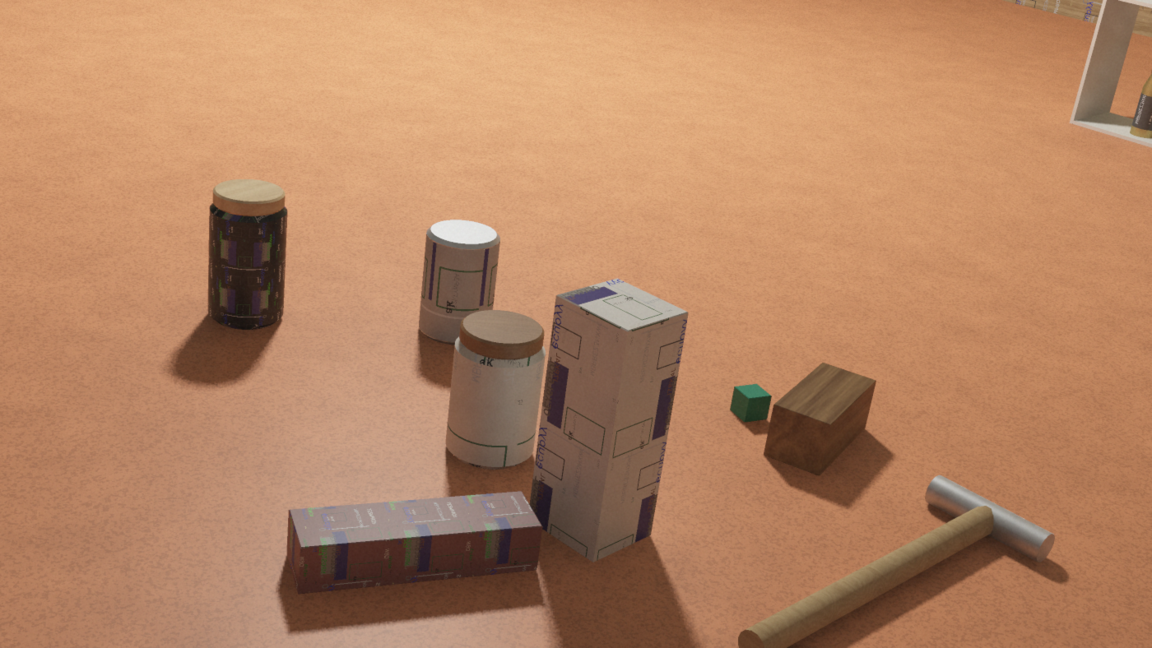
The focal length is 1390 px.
Q: closer to camera: the jar at (495, 389) or the spot at (556, 262)?
A: The jar at (495, 389).
Q: Could you estimate how far the block at (750, 403) is from the camera? Round it. Say it as you would aloud.
A: One hundred thirty-one centimetres.
Q: i need the depth for the can at (457, 276)
Round it. Say it as you would aloud.
A: One hundred thirty-six centimetres.
Q: Depth reading at the hammer at (903, 563)? Round it. Say it as you would aloud.
A: One hundred eight centimetres.
Q: camera to the spot at (668, 295) longer than camera to the spot at (555, 500)? (yes/no)
A: Yes.
Q: Estimate the distance between the camera and the spot at (452, 550). Round it. Say it as you would aloud.
A: One hundred two centimetres.
Q: does the camera sit more than 200 centimetres from the spot at (544, 413)
(yes/no)
A: No.
